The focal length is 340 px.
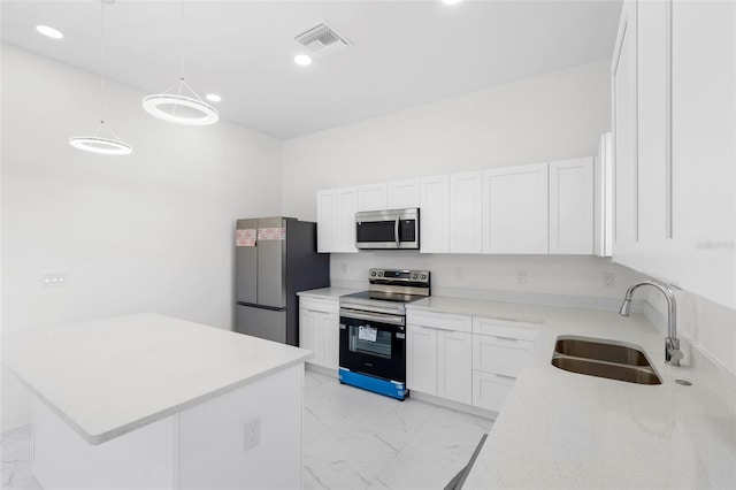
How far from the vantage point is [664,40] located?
1.86 feet

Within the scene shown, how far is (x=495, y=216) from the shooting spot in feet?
9.57

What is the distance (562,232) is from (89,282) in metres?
4.01

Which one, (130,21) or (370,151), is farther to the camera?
(370,151)

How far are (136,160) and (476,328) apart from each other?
11.6 ft

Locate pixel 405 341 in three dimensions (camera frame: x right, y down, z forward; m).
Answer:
(0.34, 0.87, 3.05)

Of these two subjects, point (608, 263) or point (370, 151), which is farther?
point (370, 151)

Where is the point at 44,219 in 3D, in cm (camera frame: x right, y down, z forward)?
(-261, -21, 271)

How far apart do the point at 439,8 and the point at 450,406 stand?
120 inches

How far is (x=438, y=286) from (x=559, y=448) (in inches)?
105

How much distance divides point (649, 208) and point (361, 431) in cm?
251

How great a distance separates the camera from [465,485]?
763 mm

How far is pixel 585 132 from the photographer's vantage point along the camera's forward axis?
284 centimetres

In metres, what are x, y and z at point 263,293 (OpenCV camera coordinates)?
(-1.18, 0.55, 3.80)

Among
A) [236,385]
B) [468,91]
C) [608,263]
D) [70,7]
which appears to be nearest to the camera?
[236,385]

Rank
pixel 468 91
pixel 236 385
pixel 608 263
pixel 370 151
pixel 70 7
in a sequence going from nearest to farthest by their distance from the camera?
pixel 236 385 < pixel 70 7 < pixel 608 263 < pixel 468 91 < pixel 370 151

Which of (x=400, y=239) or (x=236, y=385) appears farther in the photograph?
(x=400, y=239)

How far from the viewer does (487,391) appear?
2678 mm

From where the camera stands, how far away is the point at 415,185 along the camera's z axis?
3.34 meters

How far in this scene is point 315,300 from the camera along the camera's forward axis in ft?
12.1

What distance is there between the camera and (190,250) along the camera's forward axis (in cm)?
372

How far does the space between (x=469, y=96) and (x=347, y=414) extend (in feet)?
10.5

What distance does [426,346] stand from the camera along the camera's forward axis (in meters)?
2.97
